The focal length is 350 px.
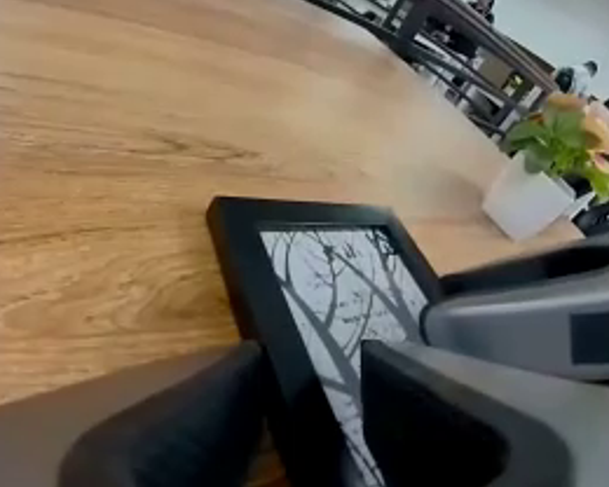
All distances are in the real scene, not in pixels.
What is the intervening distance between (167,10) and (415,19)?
101.0 cm

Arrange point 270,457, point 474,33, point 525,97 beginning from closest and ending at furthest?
point 270,457
point 474,33
point 525,97

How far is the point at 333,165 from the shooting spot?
9.43 inches

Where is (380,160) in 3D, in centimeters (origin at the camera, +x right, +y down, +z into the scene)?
(6.3, -6.8, 28.2)

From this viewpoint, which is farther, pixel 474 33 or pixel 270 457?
pixel 474 33

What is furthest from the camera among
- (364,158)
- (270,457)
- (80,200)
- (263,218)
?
(364,158)

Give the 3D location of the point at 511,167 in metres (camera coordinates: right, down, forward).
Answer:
(0.188, -0.063, 0.286)

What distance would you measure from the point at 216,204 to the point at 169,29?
21.9cm

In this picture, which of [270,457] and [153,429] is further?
[270,457]

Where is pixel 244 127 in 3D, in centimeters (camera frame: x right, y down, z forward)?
(-3.9, -7.4, 21.5)

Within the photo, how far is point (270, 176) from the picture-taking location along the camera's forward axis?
19.5cm

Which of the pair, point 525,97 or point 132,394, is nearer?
point 132,394

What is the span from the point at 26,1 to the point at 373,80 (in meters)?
0.42

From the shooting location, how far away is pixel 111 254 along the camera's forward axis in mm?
119

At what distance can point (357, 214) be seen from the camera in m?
0.19

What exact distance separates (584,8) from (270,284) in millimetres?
5603

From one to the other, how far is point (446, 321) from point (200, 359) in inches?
3.78

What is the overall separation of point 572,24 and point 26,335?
5.65 m

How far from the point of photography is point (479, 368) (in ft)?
0.26

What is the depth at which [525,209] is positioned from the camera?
0.959 ft

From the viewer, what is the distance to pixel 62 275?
10.5 centimetres

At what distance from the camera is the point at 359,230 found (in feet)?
0.61

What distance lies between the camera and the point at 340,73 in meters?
0.41
